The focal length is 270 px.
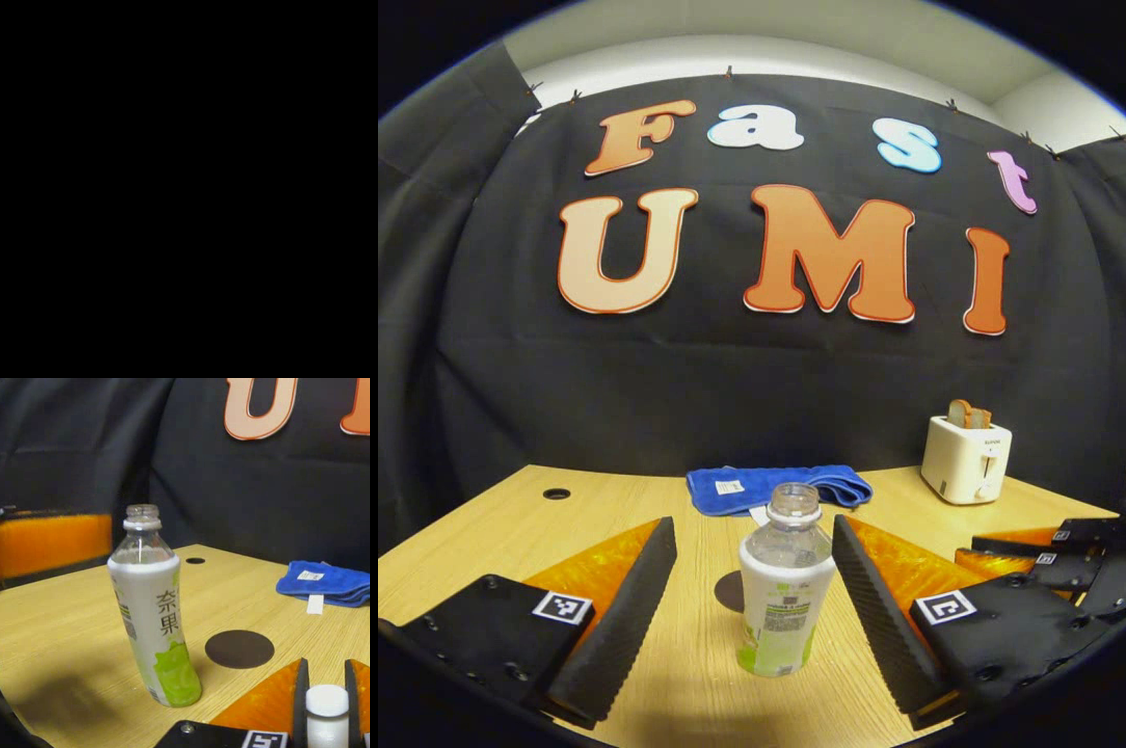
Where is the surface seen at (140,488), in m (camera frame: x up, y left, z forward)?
(0.298, 0.189, 0.963)

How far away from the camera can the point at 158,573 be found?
18.6cm

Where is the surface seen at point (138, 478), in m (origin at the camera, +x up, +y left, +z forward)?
(0.334, 0.202, 0.944)

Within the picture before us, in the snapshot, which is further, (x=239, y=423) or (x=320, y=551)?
(x=239, y=423)

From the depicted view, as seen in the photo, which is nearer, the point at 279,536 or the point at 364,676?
the point at 364,676

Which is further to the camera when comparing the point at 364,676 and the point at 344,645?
the point at 344,645

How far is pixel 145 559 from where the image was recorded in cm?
18.6

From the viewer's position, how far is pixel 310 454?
0.483m

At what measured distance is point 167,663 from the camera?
0.703ft

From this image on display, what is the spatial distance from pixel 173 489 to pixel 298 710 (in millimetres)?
915

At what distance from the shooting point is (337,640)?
12.20 inches

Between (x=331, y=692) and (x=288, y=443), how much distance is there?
59.6cm

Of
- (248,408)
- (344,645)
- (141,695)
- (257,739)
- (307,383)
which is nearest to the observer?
(257,739)

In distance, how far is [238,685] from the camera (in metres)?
0.265

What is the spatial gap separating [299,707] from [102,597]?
19.79 inches

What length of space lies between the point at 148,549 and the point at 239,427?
61.3cm

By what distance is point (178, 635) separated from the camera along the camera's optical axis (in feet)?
0.704

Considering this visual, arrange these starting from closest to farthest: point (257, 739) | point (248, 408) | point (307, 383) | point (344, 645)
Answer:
point (257, 739) → point (344, 645) → point (307, 383) → point (248, 408)

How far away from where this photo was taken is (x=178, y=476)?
34.97 inches

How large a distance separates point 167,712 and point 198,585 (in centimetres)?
36.0

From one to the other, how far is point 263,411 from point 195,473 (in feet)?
1.022

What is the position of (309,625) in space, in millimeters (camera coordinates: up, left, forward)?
(-114, -185, 365)

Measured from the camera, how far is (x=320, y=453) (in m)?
0.464
